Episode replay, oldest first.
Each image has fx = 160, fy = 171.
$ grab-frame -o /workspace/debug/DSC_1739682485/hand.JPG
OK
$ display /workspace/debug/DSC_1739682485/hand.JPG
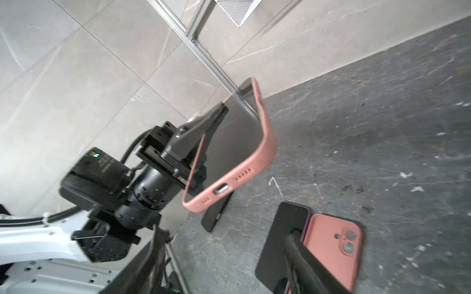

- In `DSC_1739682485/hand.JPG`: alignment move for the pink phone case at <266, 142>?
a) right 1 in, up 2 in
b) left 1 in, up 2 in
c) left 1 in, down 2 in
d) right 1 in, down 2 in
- a)
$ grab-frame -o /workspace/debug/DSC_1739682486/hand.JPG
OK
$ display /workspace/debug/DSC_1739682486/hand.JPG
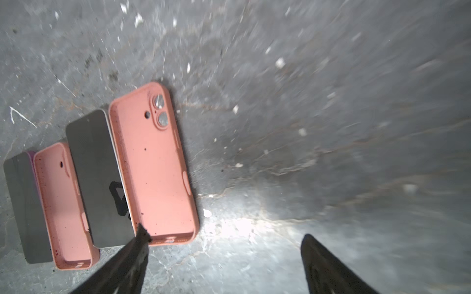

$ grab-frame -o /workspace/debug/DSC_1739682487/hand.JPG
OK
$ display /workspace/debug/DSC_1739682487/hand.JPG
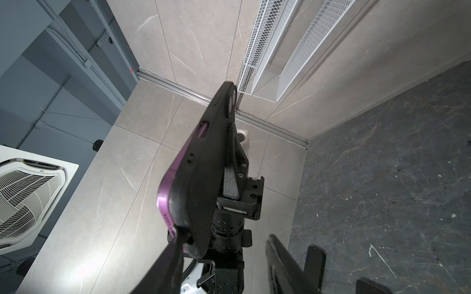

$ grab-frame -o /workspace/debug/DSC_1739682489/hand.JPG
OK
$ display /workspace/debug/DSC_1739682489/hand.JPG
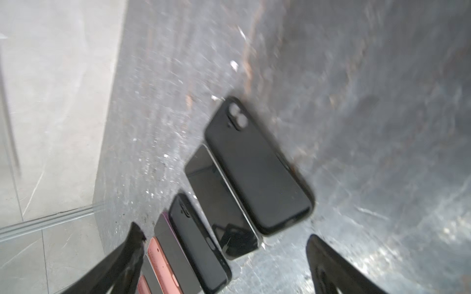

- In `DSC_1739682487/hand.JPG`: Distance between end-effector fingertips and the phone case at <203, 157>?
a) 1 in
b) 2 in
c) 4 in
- b)
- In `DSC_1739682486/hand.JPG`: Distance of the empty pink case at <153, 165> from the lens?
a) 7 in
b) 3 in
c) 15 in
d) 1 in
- a)
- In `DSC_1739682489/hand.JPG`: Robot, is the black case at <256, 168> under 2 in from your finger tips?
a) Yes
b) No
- b)
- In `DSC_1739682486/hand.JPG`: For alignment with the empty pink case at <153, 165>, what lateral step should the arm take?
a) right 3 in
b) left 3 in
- b)
